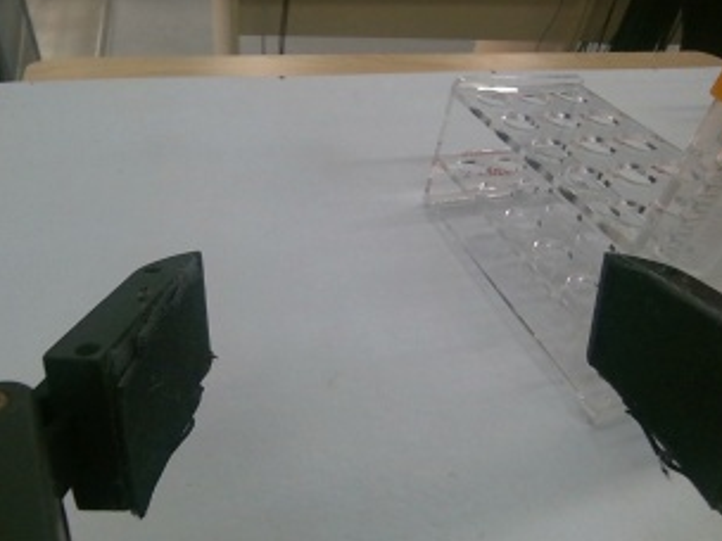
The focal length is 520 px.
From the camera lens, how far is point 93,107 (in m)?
0.34

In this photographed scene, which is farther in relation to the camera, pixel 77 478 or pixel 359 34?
pixel 359 34

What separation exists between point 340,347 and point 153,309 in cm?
14.3

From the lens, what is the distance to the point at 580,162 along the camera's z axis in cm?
21.5

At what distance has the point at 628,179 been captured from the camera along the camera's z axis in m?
0.21

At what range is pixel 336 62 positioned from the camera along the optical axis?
50.5 cm

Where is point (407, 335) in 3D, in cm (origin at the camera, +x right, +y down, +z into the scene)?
(2.0, 2.8, 22.2)

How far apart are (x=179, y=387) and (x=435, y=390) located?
13.9 cm

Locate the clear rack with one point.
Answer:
(556, 193)

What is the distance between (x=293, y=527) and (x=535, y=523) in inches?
3.09

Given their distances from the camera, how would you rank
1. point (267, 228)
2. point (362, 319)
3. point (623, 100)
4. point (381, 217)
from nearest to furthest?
point (362, 319) → point (267, 228) → point (381, 217) → point (623, 100)

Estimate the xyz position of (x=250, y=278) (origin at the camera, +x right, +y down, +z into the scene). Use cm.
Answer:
(-5.1, 0.4, 23.7)

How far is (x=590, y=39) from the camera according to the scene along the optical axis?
1761mm

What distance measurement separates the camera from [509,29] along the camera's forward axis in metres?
1.70

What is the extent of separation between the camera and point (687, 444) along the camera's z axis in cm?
7.7

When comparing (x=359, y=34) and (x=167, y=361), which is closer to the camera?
(x=167, y=361)

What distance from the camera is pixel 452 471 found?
17.8 cm
